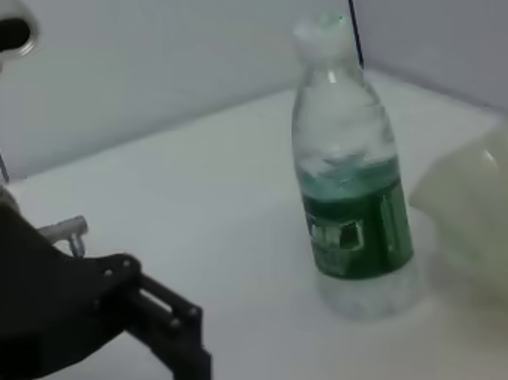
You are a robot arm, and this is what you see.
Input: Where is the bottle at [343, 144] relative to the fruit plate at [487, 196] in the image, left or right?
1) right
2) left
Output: 2) left
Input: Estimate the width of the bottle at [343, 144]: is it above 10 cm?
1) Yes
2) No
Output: 2) No
